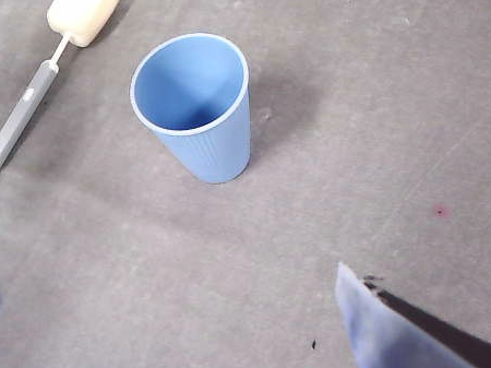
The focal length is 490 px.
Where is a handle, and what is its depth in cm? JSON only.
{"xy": [47, 71], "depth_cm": 50.9}
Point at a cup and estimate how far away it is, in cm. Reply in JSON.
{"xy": [190, 97], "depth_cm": 40.1}
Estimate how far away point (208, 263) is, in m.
0.395
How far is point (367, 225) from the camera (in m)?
0.373
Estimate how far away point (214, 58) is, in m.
0.355
